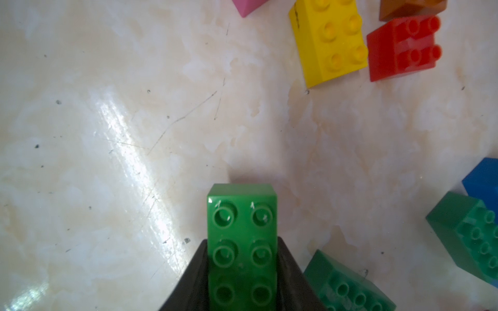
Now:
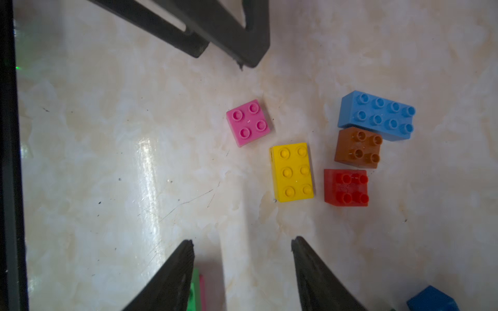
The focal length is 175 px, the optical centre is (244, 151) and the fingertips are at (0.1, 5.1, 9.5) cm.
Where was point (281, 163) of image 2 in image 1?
[318, 18]
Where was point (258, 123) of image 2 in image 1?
out of view
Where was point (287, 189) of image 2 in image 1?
[330, 60]
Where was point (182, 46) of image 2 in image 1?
out of view
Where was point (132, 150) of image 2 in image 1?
[65, 49]
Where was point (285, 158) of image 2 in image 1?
[323, 10]
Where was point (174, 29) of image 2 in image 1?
out of view
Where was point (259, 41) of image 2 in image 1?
out of view
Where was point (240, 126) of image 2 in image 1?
out of view
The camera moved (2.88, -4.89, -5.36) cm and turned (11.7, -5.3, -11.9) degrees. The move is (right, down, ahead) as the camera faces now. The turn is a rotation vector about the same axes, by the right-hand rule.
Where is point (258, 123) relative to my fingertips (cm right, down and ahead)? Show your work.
Same point in image 1: out of view, so can't triangulate
Depth by eye: about 15.9 cm
Right of the camera = (x - centre x) * depth / focal length = (258 - 244) * 15.9 / 175 = 1.3 cm
Down from the camera = (y - centre y) * depth / focal length = (123 - 151) * 15.9 / 175 = -2.5 cm
From the fingertips = (right, down, depth) - fingertips = (1.3, -2.5, 15.9) - (0.1, 5.1, 9.5) = (1.2, -7.6, 6.4) cm
If I closed now, would that point be between the fingertips? no
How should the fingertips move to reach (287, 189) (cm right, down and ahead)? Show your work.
Same point in image 1: (330, 60)
Lens distortion: small, but non-square pixels can throw off triangulation
Depth by eye: about 15.8 cm
Right of the camera: about 3.9 cm
Down from the camera: about 3.2 cm
From the fingertips = (right, down, depth) - fingertips = (3.9, 3.2, 15.8) - (0.1, 5.1, 9.5) = (3.8, -1.9, 6.3) cm
If I closed now, would that point be between the fingertips? no
